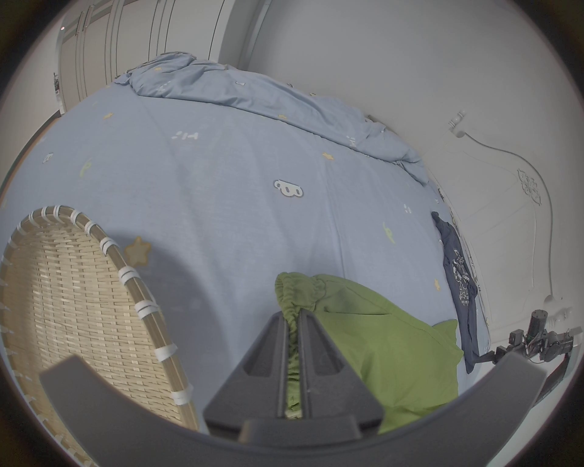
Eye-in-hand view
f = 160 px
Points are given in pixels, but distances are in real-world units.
The point at 284,102 and the point at 342,154 sit about 9.5 inches from each other.
The point at 302,127 sits 15.9 inches from the camera.
The camera sees the point at 404,250 at a depth of 12.3 inches.
As far as I can tell, the point at 262,111 is 14.3 inches from the camera.
The camera is separated from the point at 284,102 by 15.4 inches.
Seen from the camera, the point at 262,152 lies at a depth of 11.1 inches.
Seen from the camera, of the point at 425,216 and the point at 342,154 the further one is the point at 425,216.
